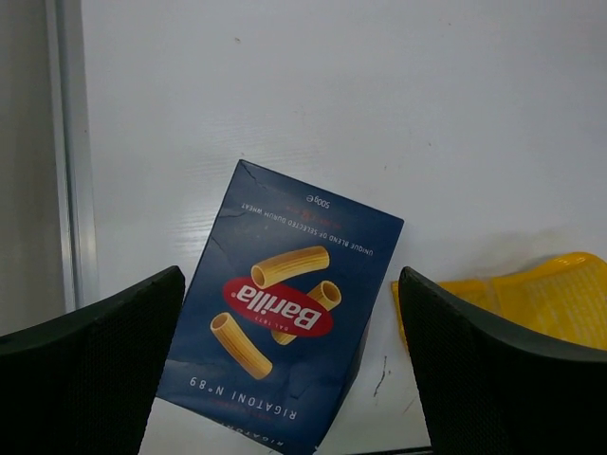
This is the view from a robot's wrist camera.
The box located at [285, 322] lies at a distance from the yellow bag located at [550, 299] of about 217 mm.
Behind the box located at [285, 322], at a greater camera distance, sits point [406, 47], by 87 mm.
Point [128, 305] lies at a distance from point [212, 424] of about 299 mm.
